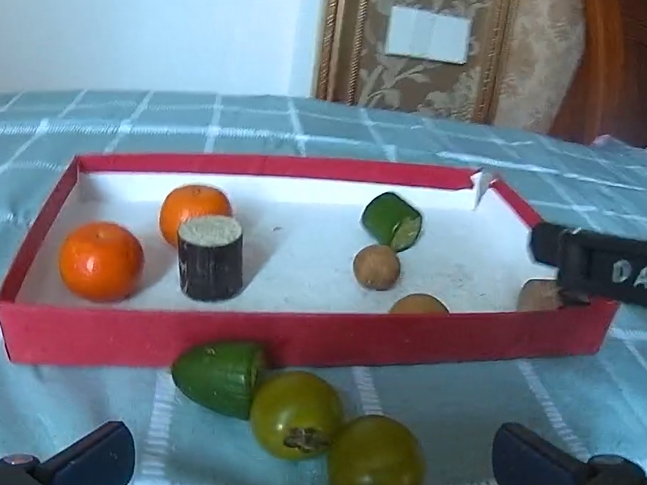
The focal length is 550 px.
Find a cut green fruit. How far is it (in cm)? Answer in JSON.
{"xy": [217, 377], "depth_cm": 20.6}
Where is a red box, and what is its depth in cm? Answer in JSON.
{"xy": [473, 258], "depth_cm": 36.5}
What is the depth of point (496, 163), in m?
0.58
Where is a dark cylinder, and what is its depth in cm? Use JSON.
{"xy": [209, 241], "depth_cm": 26.6}
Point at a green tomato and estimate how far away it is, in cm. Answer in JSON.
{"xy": [298, 413], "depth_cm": 19.0}
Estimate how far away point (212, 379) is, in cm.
20.7
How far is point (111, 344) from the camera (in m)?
0.22
